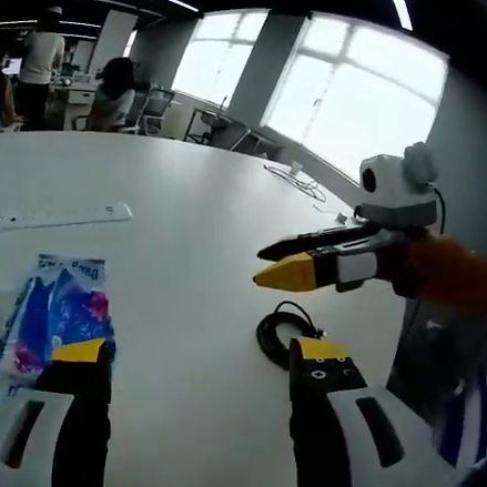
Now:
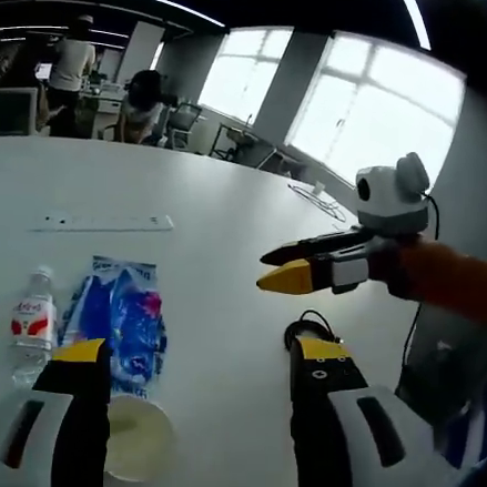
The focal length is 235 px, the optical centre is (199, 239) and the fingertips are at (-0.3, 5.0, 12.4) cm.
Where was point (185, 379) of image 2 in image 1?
[141, 384]
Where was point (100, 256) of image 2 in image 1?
[45, 254]
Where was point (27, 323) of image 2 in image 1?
out of view
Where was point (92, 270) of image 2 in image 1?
[36, 270]
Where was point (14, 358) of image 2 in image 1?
out of view
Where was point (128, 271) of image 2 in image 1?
[68, 270]
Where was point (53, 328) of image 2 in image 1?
out of view
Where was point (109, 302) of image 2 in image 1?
[47, 306]
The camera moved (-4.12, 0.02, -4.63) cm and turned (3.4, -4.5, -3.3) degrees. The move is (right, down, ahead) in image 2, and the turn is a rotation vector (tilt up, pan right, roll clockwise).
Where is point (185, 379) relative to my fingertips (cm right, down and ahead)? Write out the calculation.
Same point in image 1: (141, 384)
Lens distortion: too large to triangulate
Depth ≈ 25.0 cm
Right of the camera ≈ -1.7 cm
Down from the camera ≈ 17.3 cm
From the fingertips = (right, down, depth) − fingertips = (-1.7, 17.3, 25.0) − (-0.3, 5.0, 12.4) = (-1.4, 12.3, 12.6) cm
Between the fingers? no
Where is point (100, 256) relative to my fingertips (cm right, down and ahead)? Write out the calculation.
Same point in image 1: (45, 254)
Lens distortion: too large to triangulate
Depth ≈ 33.6 cm
Right of the camera ≈ -15.2 cm
Down from the camera ≈ 2.7 cm
From the fingertips = (right, down, depth) − fingertips = (-15.2, 2.7, 33.6) − (-0.3, 5.0, 12.4) = (-14.9, -2.3, 21.2) cm
Between the fingers? no
